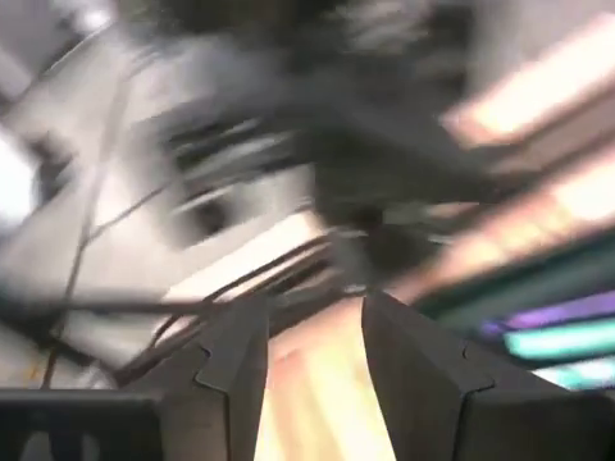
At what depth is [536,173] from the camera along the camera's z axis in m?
0.455

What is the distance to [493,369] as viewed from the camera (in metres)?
0.067

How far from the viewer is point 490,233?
437 millimetres

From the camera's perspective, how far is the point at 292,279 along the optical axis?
1.678 ft

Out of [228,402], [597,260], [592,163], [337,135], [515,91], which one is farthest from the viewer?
[515,91]

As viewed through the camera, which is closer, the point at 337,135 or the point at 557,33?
the point at 337,135

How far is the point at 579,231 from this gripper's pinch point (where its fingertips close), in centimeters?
37.4

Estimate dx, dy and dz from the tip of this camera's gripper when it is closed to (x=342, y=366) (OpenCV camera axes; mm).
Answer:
(34, 122, 323)

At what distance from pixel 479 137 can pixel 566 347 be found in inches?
10.78

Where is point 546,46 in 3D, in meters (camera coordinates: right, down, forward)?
(0.306, -0.237, 0.555)

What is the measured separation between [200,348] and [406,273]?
402mm

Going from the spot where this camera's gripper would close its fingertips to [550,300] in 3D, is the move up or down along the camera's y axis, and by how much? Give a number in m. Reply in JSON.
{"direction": "down", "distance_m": 0.041}

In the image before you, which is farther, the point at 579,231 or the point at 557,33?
the point at 557,33

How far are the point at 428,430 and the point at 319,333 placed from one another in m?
0.409

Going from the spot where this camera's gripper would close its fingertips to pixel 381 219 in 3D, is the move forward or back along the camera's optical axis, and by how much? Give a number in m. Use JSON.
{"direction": "forward", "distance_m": 0.351}

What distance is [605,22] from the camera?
530 mm

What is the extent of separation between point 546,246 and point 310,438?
288 mm

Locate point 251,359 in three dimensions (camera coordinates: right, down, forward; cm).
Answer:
(-1.0, 2.3, 7.5)

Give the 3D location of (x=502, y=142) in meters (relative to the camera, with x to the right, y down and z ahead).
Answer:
(0.224, -0.101, 0.494)

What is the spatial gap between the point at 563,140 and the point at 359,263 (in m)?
0.252

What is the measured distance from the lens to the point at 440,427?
0.067 metres

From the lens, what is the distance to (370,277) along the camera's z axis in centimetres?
46.3

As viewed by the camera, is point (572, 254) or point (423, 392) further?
point (572, 254)

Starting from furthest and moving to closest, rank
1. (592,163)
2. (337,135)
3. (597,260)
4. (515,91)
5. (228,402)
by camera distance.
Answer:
(515,91) > (592,163) > (597,260) > (337,135) > (228,402)

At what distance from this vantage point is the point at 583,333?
0.338 meters

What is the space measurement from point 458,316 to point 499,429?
0.367m

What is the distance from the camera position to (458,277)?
0.422 m
